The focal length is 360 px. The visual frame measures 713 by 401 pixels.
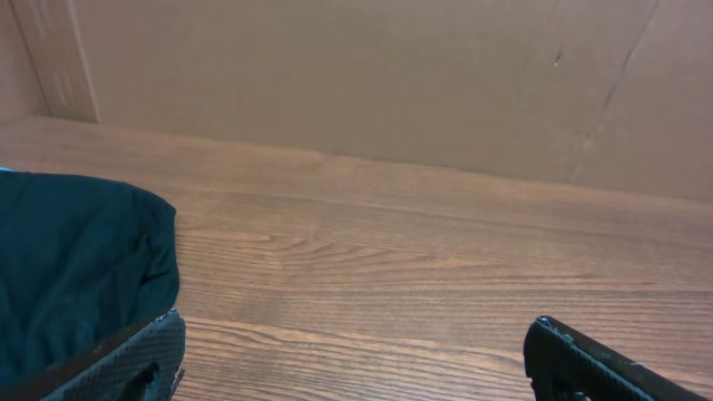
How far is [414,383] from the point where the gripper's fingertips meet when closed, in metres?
0.205

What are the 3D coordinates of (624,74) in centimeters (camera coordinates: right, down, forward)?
(40.1, -19.1, 53.7)

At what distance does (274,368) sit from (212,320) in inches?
2.73

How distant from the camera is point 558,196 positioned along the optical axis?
1.904 ft

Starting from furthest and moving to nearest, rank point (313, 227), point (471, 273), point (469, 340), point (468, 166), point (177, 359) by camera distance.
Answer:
point (468, 166), point (313, 227), point (471, 273), point (469, 340), point (177, 359)

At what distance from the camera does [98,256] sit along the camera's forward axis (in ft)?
0.984

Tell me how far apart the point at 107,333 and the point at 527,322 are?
0.351 meters

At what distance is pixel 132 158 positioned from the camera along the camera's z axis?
1.697 feet

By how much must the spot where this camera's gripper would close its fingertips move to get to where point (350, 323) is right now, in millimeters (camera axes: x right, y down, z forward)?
(-5, 71, 214)

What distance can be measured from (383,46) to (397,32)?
1.02 inches

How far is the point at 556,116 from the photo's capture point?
573 mm

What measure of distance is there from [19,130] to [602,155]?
0.934m

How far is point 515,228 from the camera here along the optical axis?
0.477 m

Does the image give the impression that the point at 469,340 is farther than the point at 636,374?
Yes

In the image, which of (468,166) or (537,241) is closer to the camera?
(537,241)

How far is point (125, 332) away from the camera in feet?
0.249

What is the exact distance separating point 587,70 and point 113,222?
64.1 centimetres

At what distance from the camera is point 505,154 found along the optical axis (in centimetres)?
61.0

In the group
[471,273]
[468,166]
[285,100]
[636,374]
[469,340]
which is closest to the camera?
[636,374]

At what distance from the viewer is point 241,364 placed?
263 millimetres

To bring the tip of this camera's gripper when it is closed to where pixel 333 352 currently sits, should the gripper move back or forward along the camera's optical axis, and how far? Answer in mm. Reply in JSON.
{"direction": "forward", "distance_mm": 187}

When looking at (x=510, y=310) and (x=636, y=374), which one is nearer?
(x=636, y=374)

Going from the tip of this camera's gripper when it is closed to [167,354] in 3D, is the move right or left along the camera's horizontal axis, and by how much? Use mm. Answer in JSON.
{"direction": "left", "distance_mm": 45}

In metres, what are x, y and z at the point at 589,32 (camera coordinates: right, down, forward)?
(0.331, -0.240, 0.510)

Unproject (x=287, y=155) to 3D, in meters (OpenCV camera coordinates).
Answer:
(-0.113, -0.075, 0.591)

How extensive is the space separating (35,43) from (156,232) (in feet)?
1.508

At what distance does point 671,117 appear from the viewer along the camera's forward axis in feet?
1.864
